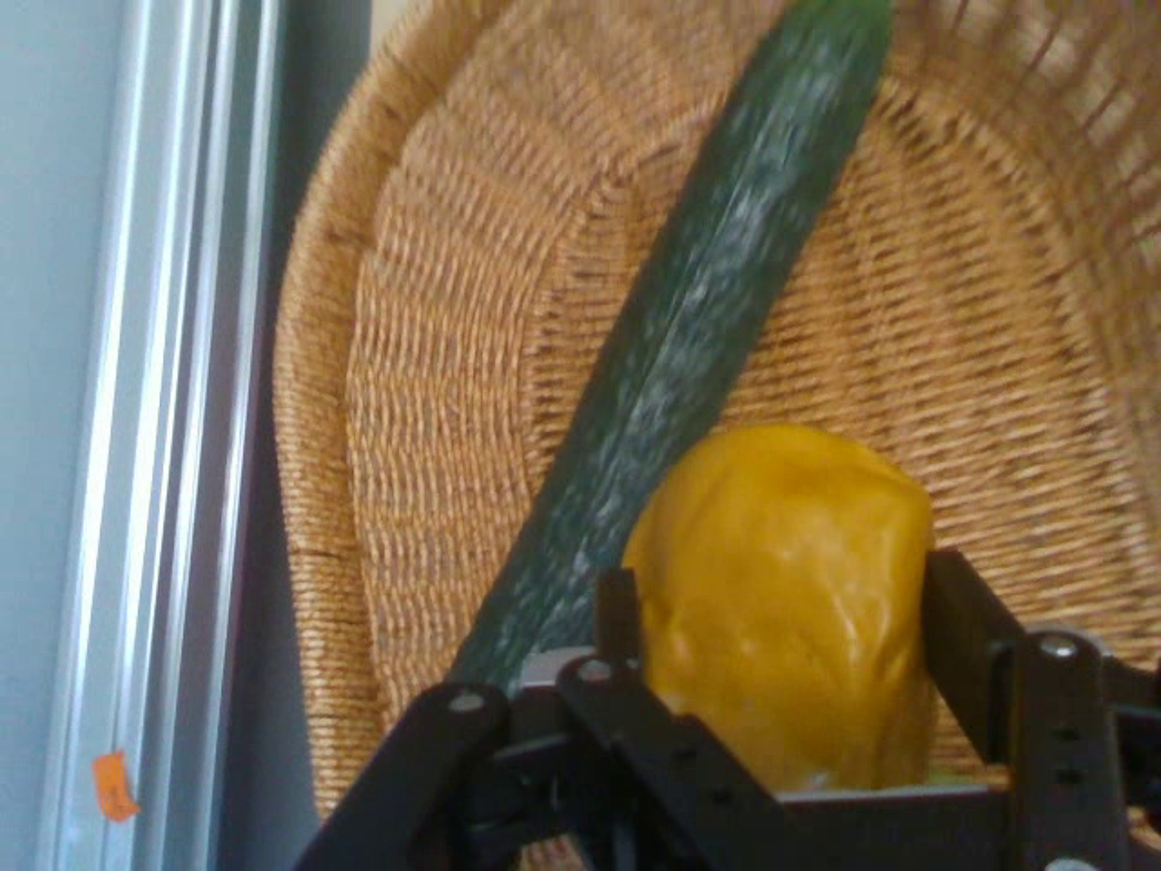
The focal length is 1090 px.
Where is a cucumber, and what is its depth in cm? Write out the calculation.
Position in the image: (780, 144)
Endpoints: (618, 314), (737, 373)
Size in pixels = sqrt((737 - 618)^2 + (373 - 314)^2) = 133 px
Actual size: about 3.6 cm
Distance from the camera = focal length * actual size / size in pixels = 1090 * 3.6 / 133 = 29.5 cm
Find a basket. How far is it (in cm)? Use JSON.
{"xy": [965, 325], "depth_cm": 30.2}
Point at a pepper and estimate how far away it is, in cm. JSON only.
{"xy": [775, 552], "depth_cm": 17.3}
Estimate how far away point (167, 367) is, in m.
0.467
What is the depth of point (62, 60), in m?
0.476
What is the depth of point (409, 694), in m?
0.318
